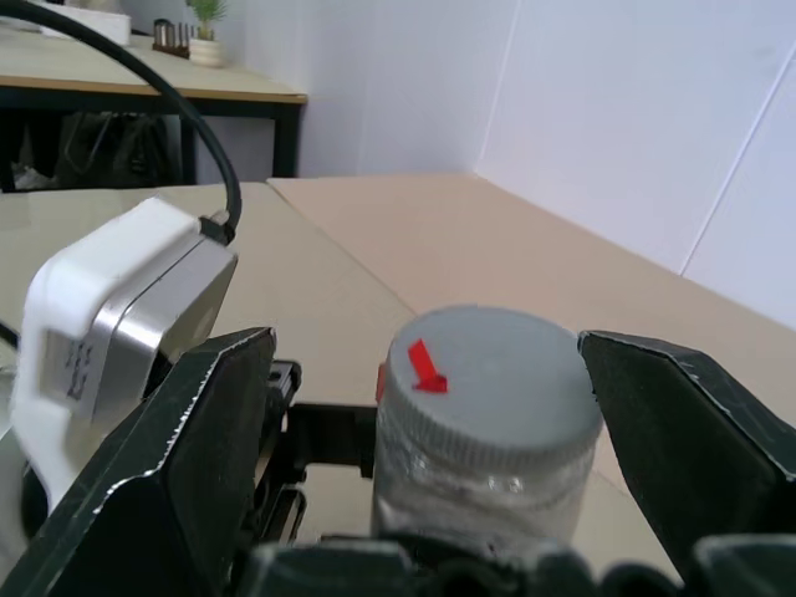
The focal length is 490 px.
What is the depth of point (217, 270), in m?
0.124
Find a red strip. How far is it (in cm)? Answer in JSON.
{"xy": [432, 382], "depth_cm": 9.6}
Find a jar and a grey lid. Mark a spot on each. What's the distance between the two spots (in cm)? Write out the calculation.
Jar: pixel (485, 459), depth ≈ 8.7 cm
Grey lid: pixel (518, 409), depth ≈ 9.0 cm
Offset in the image plane ≈ 1.1 cm
Depth offset = 9.0 − 8.7 = 0.3 cm
Total distance = √(offset in the image plane² + depth offset²) = √(1.1² + 0.3²) = 1.1 cm
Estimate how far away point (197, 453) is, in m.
0.063
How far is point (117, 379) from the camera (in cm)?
10.3
